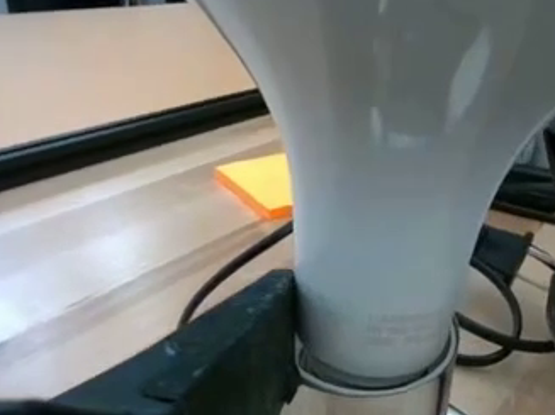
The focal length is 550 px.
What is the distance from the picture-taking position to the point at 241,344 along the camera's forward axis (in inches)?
3.06

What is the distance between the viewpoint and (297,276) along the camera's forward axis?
10.3 cm

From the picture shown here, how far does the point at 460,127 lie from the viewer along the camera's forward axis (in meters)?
0.073

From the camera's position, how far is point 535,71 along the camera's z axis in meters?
0.066

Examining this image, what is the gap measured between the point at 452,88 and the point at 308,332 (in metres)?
0.056

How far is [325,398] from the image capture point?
0.334ft

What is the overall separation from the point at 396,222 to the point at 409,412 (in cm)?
4.2

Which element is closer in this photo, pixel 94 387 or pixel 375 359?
pixel 94 387

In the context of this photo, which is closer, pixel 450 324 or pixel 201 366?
pixel 201 366

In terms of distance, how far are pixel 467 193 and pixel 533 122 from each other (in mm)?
15

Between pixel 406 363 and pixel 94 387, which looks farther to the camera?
pixel 406 363

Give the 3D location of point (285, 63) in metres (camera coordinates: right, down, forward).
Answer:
(0.001, -0.019, 0.073)

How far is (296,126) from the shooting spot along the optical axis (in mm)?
82

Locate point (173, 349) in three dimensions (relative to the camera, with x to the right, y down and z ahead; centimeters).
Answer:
(-1.3, 1.8, 7.4)

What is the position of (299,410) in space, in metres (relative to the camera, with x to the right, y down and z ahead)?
(0.005, 0.039, 0.107)

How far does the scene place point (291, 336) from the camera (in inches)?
4.09

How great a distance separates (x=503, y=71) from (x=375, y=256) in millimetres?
36

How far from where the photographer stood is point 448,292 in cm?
9.6

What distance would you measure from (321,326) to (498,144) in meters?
0.046

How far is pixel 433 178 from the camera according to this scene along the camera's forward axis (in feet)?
0.260

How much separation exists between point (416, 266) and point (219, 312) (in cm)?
3.2
